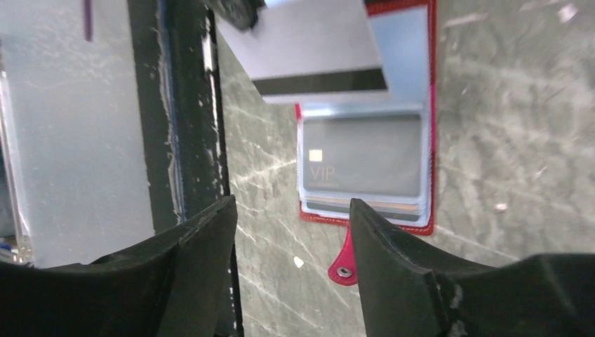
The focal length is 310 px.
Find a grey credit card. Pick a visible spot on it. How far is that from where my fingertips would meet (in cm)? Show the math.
Where the fingertips would meet: pixel (291, 205), depth ≈ 14.9 cm
Grey credit card: pixel (362, 150), depth ≈ 21.3 cm
Ahead = object depth − fingertip depth = 21.3 − 14.9 = 6.4 cm
Right of the fingertips ≈ 4.7 cm
Down from the fingertips ≈ -3.0 cm
Distance = √(ahead² + right² + down²) = √(6.4² + 4.7² + (-3.0)²) = 8.5 cm
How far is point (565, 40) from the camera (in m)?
0.164
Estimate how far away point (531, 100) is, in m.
0.174
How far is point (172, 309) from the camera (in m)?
0.079
